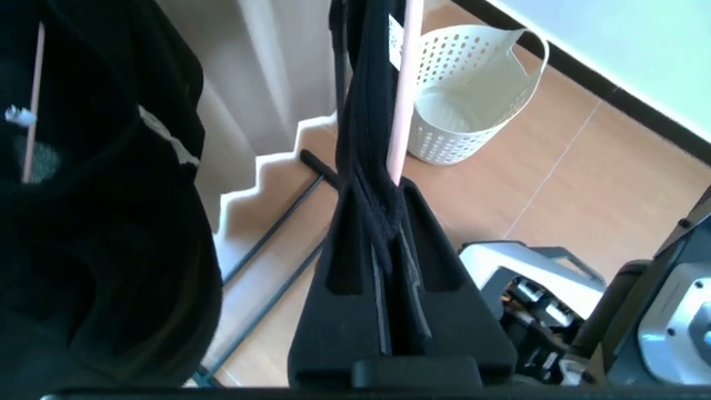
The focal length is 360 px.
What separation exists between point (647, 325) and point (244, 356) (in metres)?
1.086

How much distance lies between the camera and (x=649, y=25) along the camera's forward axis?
1181 mm

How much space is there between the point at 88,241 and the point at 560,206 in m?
1.463

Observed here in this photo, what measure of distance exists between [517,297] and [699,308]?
721 mm

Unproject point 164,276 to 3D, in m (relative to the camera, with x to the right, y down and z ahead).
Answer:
(-0.187, 0.075, 0.358)

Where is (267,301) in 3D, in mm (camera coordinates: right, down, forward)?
(-283, 338, 1201)

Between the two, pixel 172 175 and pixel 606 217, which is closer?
pixel 172 175

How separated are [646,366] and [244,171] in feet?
3.711

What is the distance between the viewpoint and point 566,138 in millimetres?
1432

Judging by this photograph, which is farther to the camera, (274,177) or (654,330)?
(274,177)

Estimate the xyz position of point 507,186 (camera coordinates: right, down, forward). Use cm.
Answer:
(59.9, -5.7, 137.2)

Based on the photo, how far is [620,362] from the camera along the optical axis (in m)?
0.362

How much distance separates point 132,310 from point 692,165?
6.159 ft

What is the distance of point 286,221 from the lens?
1285 mm

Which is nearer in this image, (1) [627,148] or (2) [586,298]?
(2) [586,298]

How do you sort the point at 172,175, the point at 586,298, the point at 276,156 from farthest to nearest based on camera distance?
the point at 276,156, the point at 586,298, the point at 172,175

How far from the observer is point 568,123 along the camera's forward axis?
57.16 inches

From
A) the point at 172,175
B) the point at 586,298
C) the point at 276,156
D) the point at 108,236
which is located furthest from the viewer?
the point at 276,156

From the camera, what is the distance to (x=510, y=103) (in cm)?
121.3

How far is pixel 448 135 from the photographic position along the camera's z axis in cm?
106.8

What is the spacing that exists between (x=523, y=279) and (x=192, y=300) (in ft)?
3.102

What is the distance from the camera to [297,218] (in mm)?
1289

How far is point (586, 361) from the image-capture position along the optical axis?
431 mm
